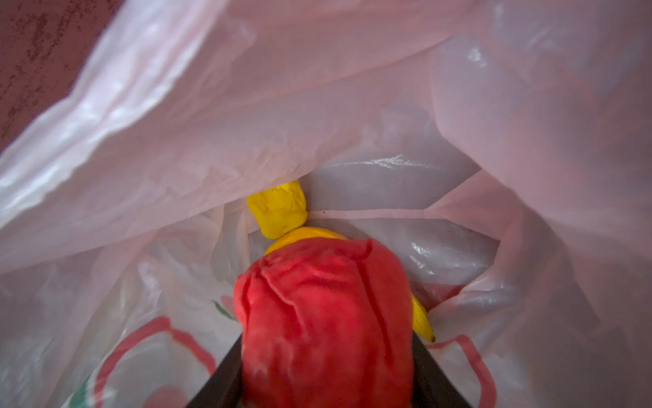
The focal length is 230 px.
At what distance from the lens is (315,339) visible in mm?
66

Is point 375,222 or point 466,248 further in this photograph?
point 375,222

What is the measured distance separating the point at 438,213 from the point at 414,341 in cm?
17.4

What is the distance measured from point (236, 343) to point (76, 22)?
52.7 cm

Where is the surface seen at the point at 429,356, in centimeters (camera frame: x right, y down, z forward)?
(3.4, 4.6, 7.1)

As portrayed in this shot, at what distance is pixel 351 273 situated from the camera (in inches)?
2.89

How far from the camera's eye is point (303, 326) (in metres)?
0.067

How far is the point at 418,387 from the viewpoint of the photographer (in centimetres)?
6.7

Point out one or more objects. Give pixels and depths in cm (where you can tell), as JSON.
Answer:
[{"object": "red lumpy ball", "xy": [324, 318], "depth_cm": 6.7}, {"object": "banana", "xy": [421, 322]}, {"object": "yellow ball", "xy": [278, 208], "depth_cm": 23.8}]

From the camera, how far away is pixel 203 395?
0.061 metres

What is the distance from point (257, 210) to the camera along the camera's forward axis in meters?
0.230

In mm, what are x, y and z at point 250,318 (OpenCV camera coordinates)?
(-22, 35, 72)

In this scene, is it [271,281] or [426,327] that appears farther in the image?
[426,327]

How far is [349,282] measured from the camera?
0.071 metres

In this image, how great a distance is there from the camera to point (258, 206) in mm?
230
